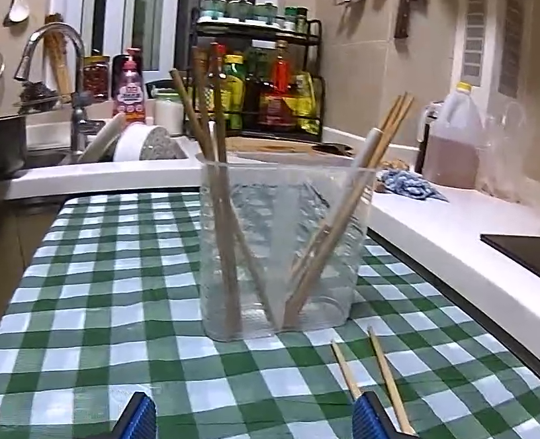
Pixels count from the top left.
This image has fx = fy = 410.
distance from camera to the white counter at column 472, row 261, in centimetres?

42.9 centimetres

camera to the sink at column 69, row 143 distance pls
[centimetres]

112.9 centimetres

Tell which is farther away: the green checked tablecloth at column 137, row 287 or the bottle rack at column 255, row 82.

the bottle rack

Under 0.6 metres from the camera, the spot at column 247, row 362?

yep

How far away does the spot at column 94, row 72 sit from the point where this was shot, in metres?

1.161 metres

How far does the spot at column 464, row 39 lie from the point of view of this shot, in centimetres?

93.2 centimetres

